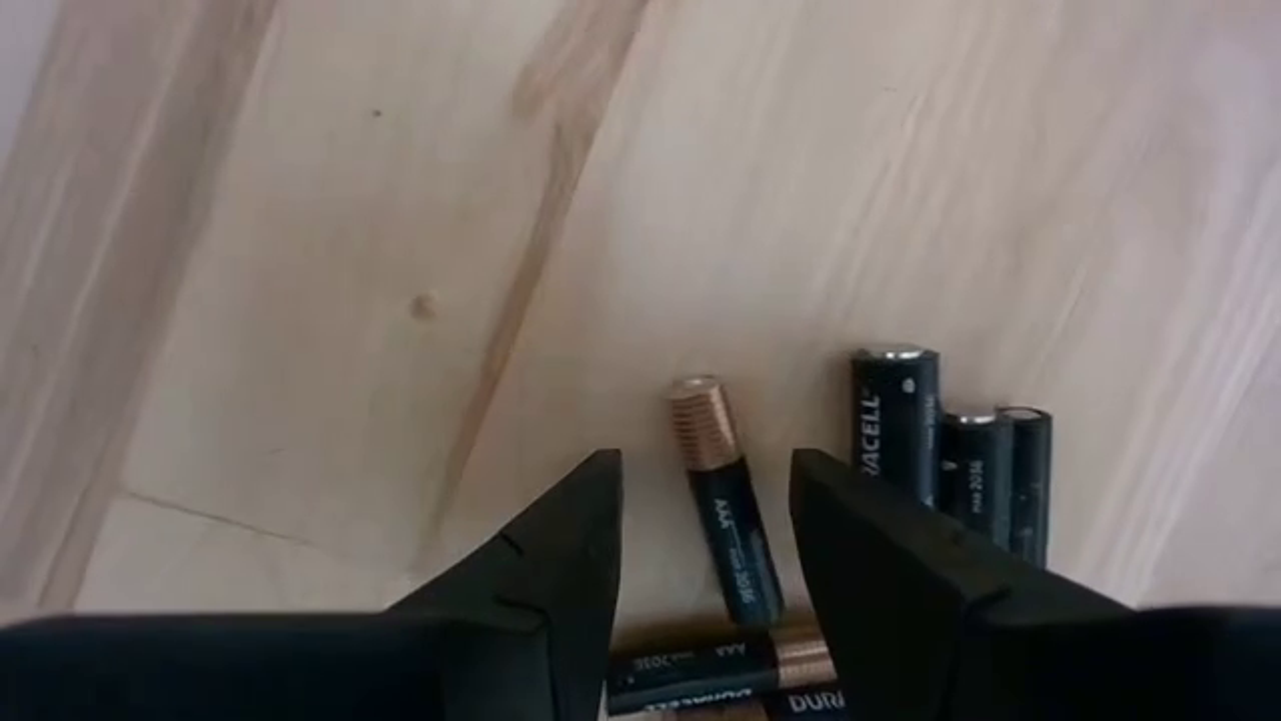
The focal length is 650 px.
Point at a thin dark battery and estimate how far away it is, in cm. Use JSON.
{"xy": [725, 507], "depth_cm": 10.6}
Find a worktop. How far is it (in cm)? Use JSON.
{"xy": [361, 239], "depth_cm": 9.5}
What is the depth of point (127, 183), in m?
0.088
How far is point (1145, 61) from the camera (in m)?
0.112
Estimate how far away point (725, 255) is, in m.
0.104
